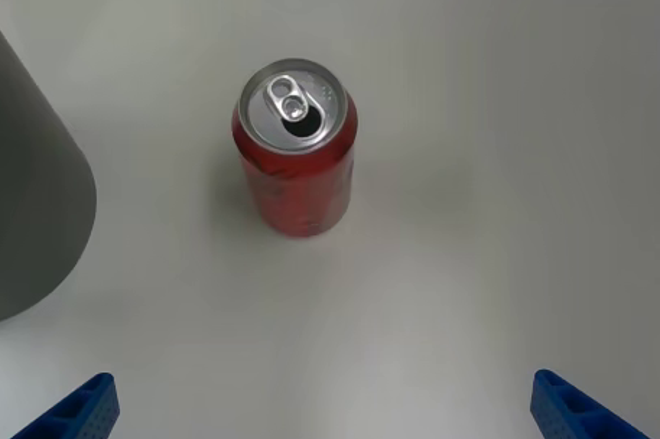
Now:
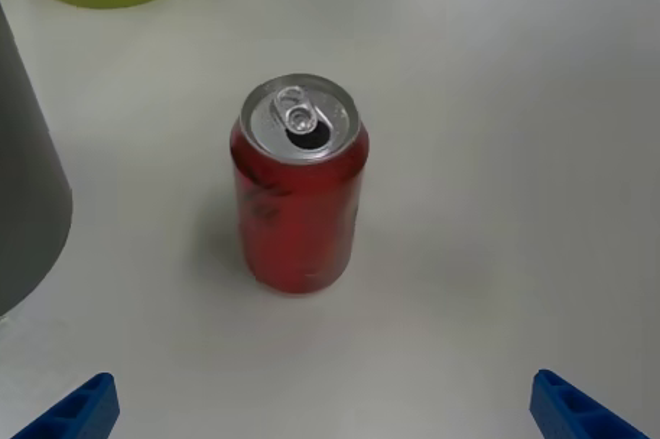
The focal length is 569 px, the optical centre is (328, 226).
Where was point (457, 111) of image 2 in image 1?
[438, 32]
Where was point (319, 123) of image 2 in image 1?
[311, 108]
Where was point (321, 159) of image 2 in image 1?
[316, 146]
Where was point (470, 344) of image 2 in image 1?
[462, 265]
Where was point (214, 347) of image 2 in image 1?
[240, 294]
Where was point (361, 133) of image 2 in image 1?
[350, 110]
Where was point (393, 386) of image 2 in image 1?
[398, 309]
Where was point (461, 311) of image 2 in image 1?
[453, 235]
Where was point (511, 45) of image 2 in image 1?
out of view
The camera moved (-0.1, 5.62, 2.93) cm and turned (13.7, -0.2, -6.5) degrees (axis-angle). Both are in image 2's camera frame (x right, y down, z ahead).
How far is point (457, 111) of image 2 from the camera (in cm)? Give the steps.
In image 1: (438, 32)
Lens distortion: small
With the camera's turn undone = (438, 32) rotated by (-13.7, 0.2, 6.5) degrees = (448, 188)
Disparity in y = 188 - 111 = 77 px
Pixels from centre = 188 - 226 = -38 px
Depth = (focal length · move down - pixels from centre · move ahead) / disparity = (569 · 5.62 - (-38) · 2.93) / 77 = (3197.78 - (-111.34)) / 77 = 3309.12 / 77 = 43.0 cm
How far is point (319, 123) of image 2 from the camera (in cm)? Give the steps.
In image 1: (311, 108)
Lens distortion: small
With the camera's turn undone = (311, 108) rotated by (-13.7, 0.2, 6.5) degrees = (319, 244)
Disparity in y = 244 - 123 = 121 px
Pixels from centre = 244 - 226 = 18 px
Depth = (focal length · move down - pixels from centre · move ahead) / disparity = (569 · 5.62 - 18 · 2.93) / 121 = (3197.78 - 52.74) / 121 = 3145.04 / 121 = 26.0 cm
